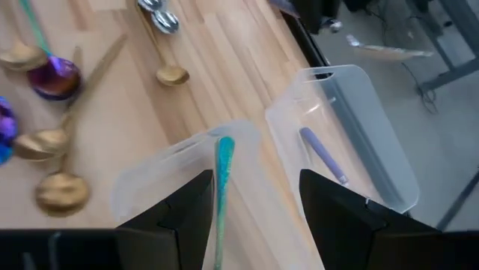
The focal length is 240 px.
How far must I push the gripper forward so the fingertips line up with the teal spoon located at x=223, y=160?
The axial distance from the jaws to the teal spoon located at x=223, y=160 is 126mm.
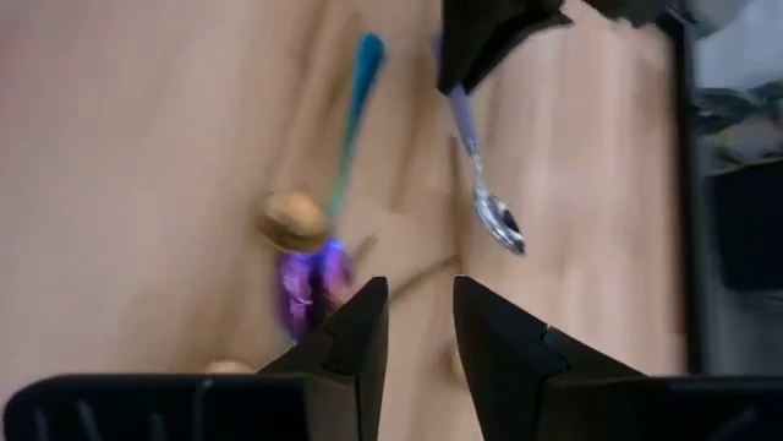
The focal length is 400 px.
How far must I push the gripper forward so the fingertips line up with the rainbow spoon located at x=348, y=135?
The axial distance from the jaws to the rainbow spoon located at x=348, y=135 is 154mm.
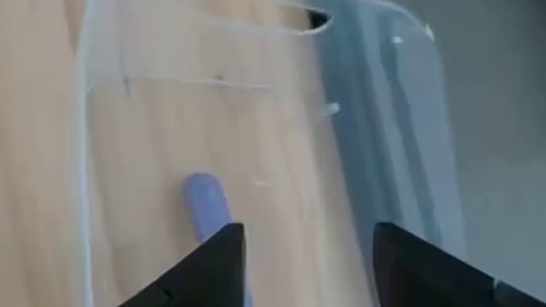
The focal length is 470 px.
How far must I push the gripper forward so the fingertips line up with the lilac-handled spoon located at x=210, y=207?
The axial distance from the jaws to the lilac-handled spoon located at x=210, y=207 is 100mm.
